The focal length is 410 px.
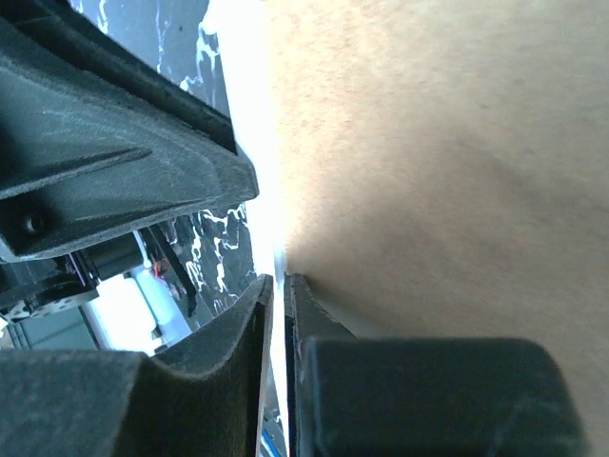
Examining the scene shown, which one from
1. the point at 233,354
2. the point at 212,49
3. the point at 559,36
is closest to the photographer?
the point at 559,36

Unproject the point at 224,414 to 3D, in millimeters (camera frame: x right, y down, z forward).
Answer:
(-13, 30, 66)

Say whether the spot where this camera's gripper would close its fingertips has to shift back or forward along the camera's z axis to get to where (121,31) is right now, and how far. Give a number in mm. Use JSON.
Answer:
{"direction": "forward", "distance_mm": 91}

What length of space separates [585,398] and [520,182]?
1.73 inches

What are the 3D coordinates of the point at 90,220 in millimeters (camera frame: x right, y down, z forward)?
(-73, -3, 138)

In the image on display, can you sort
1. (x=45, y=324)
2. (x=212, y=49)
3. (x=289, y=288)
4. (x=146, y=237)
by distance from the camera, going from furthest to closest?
1. (x=45, y=324)
2. (x=146, y=237)
3. (x=212, y=49)
4. (x=289, y=288)

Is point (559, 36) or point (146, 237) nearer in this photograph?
point (559, 36)

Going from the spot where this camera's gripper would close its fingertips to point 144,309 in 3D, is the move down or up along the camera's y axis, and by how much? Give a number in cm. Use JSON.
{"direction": "down", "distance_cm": 14.2}

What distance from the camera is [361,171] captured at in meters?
0.099

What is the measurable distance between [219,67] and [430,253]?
0.114 metres

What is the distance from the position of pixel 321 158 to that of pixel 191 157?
4.4cm

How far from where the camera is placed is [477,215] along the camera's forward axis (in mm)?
77

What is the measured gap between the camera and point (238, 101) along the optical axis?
0.436ft

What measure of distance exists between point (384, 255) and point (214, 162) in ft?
0.204

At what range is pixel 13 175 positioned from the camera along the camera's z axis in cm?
12.5

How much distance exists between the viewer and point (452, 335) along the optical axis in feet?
0.319

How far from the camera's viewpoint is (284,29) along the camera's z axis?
0.101m

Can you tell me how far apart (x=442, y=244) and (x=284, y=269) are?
79 millimetres

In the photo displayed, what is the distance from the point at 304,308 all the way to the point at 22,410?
7.7cm

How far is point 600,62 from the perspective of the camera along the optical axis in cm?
5.3

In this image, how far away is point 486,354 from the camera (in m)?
0.033

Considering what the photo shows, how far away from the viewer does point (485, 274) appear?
8.1 centimetres

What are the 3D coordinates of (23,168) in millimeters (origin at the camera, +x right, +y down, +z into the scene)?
(-87, -19, 126)

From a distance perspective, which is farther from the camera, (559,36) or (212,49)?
(212,49)

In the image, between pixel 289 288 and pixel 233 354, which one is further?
pixel 289 288

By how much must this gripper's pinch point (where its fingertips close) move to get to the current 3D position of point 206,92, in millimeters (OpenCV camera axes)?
(-32, -78, 28)

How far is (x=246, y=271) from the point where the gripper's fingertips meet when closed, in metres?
0.084
